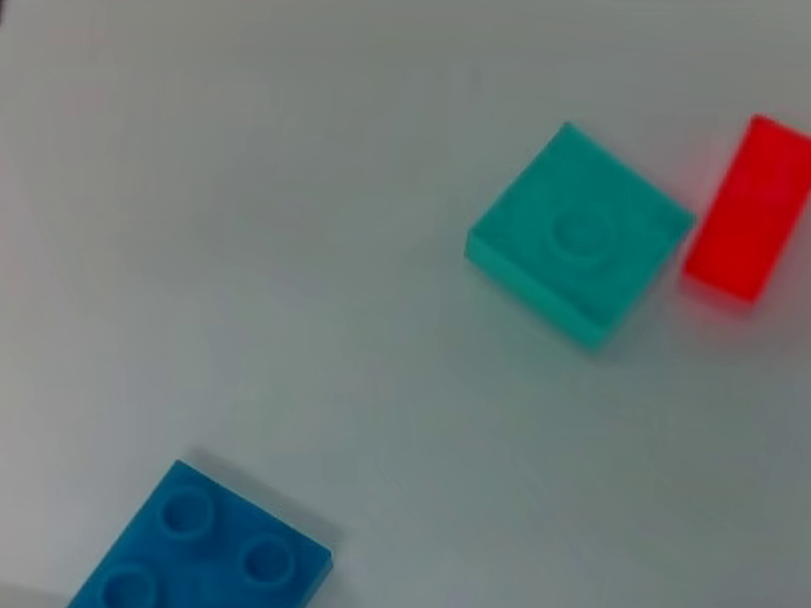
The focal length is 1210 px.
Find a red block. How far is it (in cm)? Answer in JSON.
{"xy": [761, 207], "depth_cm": 22.3}
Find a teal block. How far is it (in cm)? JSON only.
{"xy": [581, 235], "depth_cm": 22.3}
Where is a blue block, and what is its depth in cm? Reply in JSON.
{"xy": [205, 584], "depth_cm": 19.6}
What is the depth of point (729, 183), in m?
0.222
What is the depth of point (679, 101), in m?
0.249
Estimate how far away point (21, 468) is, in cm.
20.8
